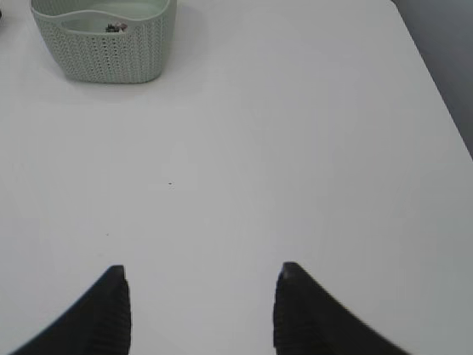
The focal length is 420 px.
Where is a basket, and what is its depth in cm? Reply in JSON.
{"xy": [105, 37], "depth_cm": 44.0}
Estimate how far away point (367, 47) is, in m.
0.561
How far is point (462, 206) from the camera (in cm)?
40.8
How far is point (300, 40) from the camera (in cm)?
56.8
